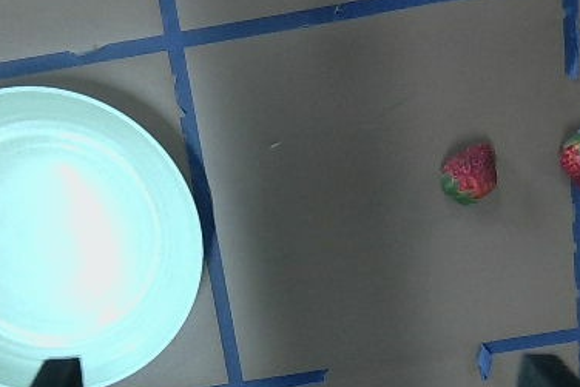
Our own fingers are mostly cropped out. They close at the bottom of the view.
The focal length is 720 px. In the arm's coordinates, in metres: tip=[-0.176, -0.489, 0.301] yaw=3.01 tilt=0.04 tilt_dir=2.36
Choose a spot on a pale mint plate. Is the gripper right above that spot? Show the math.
Pale mint plate: pixel (40, 225)
Going straight down, the gripper lands at: (261, 153)
Offset right in the picture ~ -0.140 m
Offset up in the picture ~ -0.042 m
Picture right, in the arm's axes = (cos(yaw), sin(yaw)) = (cos(3.01), sin(3.01)) = (-0.991, 0.131)
Picture up, in the arm's axes = (-sin(yaw), cos(yaw)) = (-0.131, -0.991)
Move = offset right * picture right + offset up * picture up = -0.140 * (-0.991, 0.131) + (-0.042) * (-0.131, -0.991) = (0.144, 0.023) m
Goal = tip + move = (-0.176, -0.489) + (0.144, 0.023) = (-0.032, -0.466) m
Distance to move = sqrt(0.144**2 + 0.023**2) = 0.146 m
Lined up (within 0.02 m)? 0.146 >= 0.02, so no
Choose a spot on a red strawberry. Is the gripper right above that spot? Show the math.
Red strawberry: pixel (469, 176)
Going straight down, the gripper lands at: (261, 153)
Offset right in the picture ~ 0.124 m
Offset up in the picture ~ -0.012 m
Picture right, in the arm's axes = (cos(yaw), sin(yaw)) = (cos(3.01), sin(3.01)) = (-0.991, 0.131)
Picture up, in the arm's axes = (-sin(yaw), cos(yaw)) = (-0.131, -0.991)
Move = offset right * picture right + offset up * picture up = 0.124 * (-0.991, 0.131) + (-0.012) * (-0.131, -0.991) = (-0.121, 0.028) m
Goal = tip + move = (-0.176, -0.489) + (-0.121, 0.028) = (-0.297, -0.461) m
Distance to move = sqrt((-0.121)**2 + 0.028**2) = 0.124 m
Lined up (within 0.02 m)? 0.124 >= 0.02, so no
